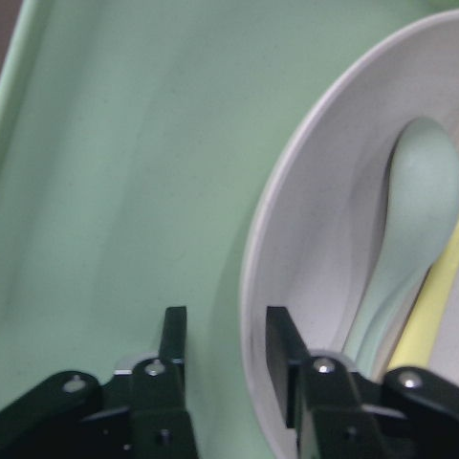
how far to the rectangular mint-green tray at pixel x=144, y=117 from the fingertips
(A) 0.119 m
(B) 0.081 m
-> B
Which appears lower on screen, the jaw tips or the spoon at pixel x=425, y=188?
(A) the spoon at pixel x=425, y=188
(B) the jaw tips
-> B
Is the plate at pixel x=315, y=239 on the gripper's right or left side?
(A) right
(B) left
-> A
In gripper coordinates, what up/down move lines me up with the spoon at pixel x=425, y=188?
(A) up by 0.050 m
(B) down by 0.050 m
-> A
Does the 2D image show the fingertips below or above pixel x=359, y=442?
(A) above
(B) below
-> A
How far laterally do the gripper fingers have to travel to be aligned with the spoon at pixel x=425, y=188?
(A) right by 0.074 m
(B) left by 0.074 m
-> A
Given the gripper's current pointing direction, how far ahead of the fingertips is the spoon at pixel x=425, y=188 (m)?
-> 0.020 m
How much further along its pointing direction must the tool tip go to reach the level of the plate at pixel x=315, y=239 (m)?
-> 0.015 m
